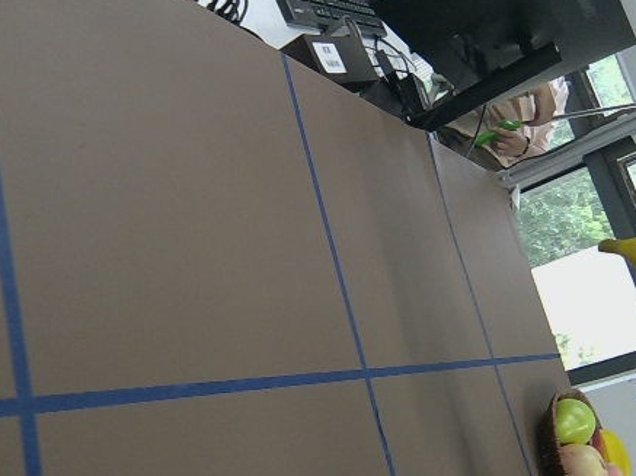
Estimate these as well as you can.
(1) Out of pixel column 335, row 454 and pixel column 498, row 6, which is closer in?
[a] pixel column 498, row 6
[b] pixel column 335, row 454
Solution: b
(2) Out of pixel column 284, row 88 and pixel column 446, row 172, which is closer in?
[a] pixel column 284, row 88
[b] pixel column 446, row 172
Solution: a
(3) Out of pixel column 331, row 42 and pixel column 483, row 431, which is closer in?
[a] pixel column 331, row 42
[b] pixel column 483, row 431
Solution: b
